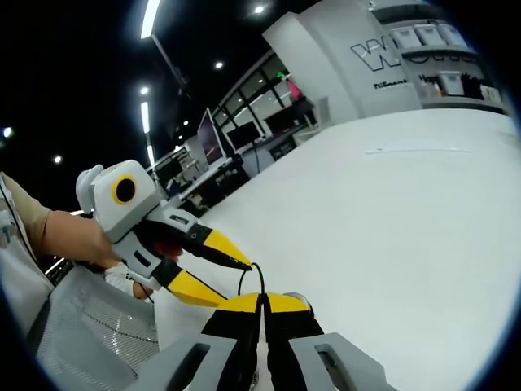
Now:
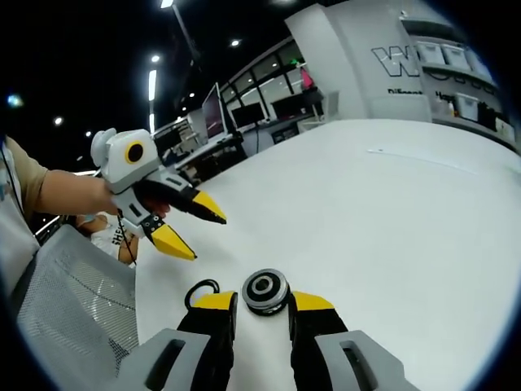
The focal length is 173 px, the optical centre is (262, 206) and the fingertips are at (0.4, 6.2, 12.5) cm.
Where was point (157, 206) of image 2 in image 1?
[167, 250]
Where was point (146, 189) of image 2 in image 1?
[150, 231]
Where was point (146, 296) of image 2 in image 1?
[168, 335]
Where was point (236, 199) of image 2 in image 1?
[244, 223]
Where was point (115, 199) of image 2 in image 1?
[115, 249]
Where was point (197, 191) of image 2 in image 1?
[208, 229]
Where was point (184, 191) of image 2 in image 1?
[192, 232]
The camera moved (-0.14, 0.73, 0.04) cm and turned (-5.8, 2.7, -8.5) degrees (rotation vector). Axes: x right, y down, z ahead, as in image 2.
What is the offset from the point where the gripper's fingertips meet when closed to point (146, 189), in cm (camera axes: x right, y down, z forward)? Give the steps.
In image 1: (150, 231)
Lens distortion: too large to triangulate
Depth ≈ 20.2 cm
Right of the camera ≈ -16.2 cm
Down from the camera ≈ -2.4 cm
From the fingertips = (right, down, depth) - fingertips = (-16.2, -2.4, 20.2) - (0.4, 6.2, 12.5) = (-16.6, -8.6, 7.7) cm
Between the fingers? no
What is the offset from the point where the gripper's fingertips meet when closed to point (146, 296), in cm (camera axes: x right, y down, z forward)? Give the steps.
In image 1: (168, 335)
Lens distortion: too large to triangulate
Depth ≈ 18.8 cm
Right of the camera ≈ -17.4 cm
Down from the camera ≈ 13.5 cm
From the fingertips = (right, down, depth) - fingertips = (-17.4, 13.5, 18.8) - (0.4, 6.2, 12.5) = (-17.8, 7.3, 6.3) cm
Between the fingers? no
